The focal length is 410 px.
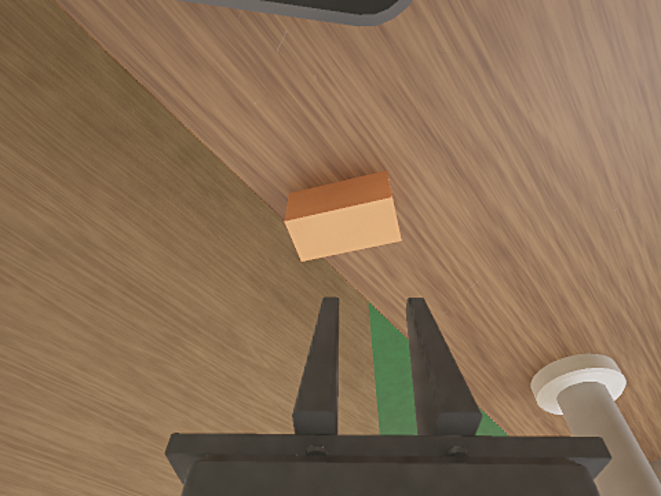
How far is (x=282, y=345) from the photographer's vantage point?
0.790 metres

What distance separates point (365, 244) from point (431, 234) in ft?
0.221

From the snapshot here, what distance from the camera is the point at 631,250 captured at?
0.325 meters

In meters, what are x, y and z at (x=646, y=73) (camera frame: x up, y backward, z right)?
(0.104, -0.239, 0.189)

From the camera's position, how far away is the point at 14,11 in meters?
0.654

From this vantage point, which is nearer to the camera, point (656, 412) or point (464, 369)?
point (464, 369)

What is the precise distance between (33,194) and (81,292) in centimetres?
14.1

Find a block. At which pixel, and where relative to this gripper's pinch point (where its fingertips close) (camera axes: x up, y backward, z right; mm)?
(342,217), offset (41, -115, -8)

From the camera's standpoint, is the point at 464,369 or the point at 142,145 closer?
the point at 464,369

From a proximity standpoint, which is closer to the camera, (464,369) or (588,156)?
(588,156)

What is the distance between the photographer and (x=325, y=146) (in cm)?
27.1

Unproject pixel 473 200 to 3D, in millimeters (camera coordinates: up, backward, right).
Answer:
(35, -297, 105)

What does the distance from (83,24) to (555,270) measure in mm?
374

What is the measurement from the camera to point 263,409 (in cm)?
66.6

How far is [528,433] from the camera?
522mm

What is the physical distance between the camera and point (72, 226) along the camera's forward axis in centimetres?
55.0

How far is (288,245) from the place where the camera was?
0.999 meters

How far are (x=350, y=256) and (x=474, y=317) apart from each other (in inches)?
5.52
